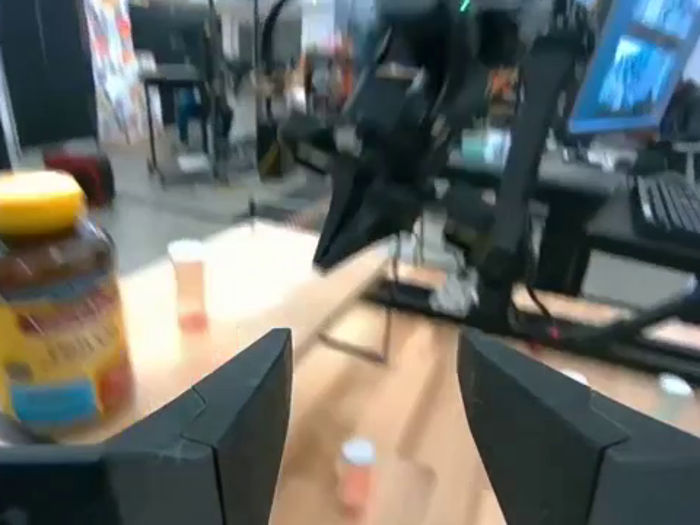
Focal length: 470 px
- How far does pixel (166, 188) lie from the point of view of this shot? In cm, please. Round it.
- Roughly 393 centimetres.
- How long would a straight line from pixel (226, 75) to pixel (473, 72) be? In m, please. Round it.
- roughly 4.15 metres
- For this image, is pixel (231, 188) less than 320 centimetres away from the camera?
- nope
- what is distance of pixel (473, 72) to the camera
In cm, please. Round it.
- 36 centimetres, roughly.
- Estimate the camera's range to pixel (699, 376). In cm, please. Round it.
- Close to 59 centimetres.
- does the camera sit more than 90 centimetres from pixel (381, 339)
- nope
